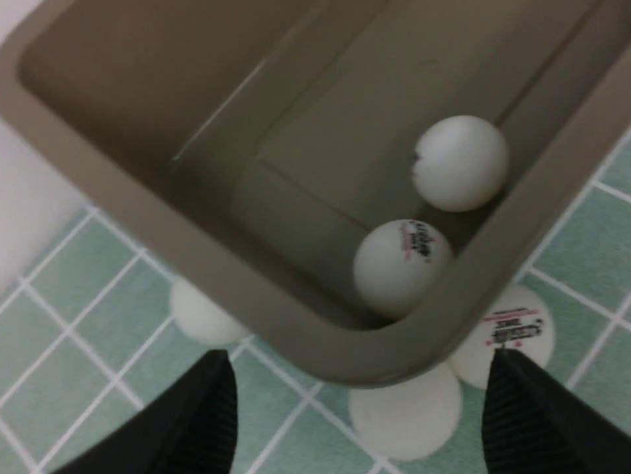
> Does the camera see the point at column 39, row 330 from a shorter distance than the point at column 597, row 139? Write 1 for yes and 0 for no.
0
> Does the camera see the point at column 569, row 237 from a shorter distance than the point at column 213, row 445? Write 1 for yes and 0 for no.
0
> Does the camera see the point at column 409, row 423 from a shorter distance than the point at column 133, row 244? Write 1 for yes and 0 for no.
1
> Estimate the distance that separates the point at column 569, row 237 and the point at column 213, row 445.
roughly 19.8 cm
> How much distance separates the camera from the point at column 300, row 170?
roughly 31.6 cm
